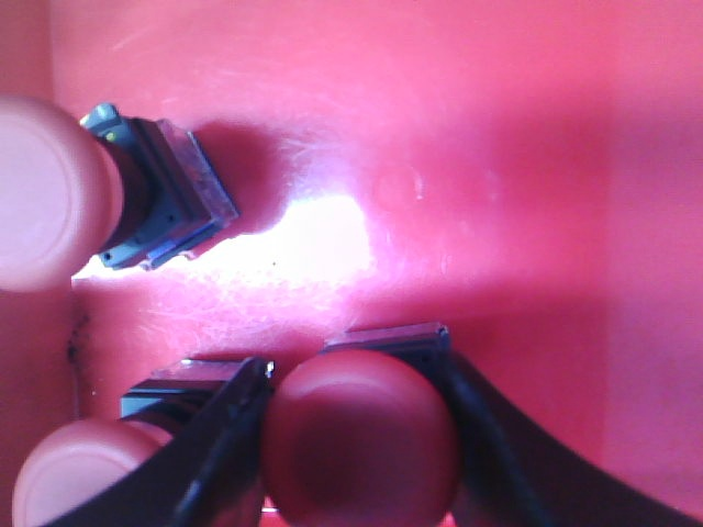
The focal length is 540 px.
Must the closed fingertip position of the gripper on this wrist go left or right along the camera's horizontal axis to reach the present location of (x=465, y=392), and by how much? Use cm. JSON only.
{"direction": "right", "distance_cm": 1.8}

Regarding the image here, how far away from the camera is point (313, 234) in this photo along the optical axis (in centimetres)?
17.7

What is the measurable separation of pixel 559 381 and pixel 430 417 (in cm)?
9.6

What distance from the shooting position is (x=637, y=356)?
16.7cm

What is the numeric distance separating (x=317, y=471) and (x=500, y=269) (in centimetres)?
10.0

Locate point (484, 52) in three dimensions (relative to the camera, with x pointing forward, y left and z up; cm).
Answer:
(16.6, -4.2, 6.1)

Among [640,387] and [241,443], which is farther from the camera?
[640,387]

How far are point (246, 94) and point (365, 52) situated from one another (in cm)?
4.1

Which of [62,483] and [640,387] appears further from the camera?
[640,387]

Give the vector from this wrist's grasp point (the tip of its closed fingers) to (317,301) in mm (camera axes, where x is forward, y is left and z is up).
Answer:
(62, 13, 15)

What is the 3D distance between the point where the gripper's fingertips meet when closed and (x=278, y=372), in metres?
0.071

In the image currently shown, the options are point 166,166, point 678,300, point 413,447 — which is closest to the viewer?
point 413,447

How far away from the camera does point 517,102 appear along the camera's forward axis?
0.544 feet

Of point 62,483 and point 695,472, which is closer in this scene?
point 62,483

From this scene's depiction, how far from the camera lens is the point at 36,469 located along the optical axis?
0.110 m

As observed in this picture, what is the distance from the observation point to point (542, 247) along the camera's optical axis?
16.8cm

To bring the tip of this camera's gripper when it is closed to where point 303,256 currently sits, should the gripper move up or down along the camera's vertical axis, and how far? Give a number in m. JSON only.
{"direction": "up", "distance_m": 0.030}

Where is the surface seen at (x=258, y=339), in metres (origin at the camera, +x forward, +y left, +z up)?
(0.182, 0.030, -0.030)

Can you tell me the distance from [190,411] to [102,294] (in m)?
0.073

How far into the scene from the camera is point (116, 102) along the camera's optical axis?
0.596 ft

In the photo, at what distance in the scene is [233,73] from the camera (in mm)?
177

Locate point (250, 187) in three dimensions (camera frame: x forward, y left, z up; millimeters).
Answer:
(179, 32, 21)

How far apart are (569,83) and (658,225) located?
0.050 metres

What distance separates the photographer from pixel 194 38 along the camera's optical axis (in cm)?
17.7

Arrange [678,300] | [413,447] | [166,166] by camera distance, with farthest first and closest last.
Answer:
[678,300]
[166,166]
[413,447]

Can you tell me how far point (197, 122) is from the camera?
0.587 ft

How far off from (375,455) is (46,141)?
8.3cm
